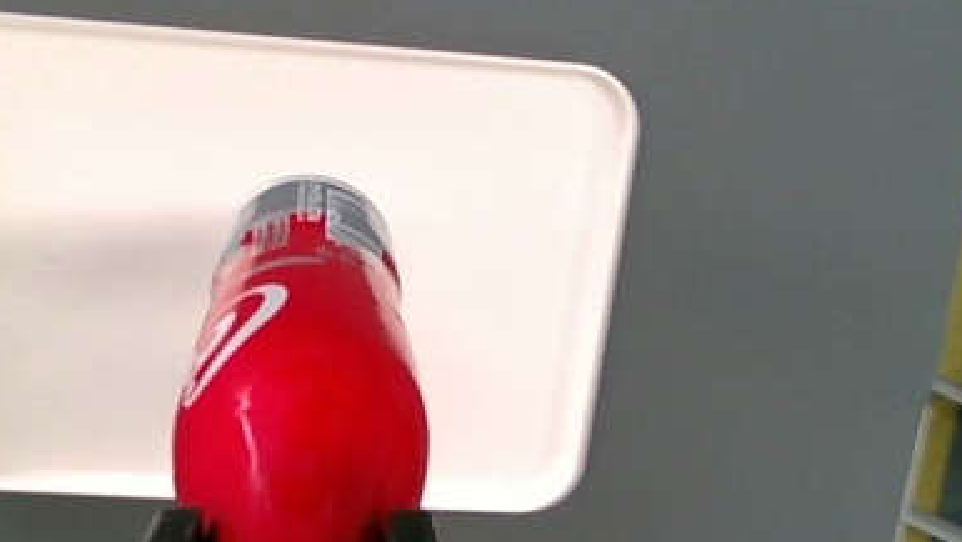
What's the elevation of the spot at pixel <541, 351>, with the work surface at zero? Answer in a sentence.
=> The spot at pixel <541, 351> is 0.0 cm above the work surface.
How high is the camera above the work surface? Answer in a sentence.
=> The lens's height over the work surface is 51.6 cm.
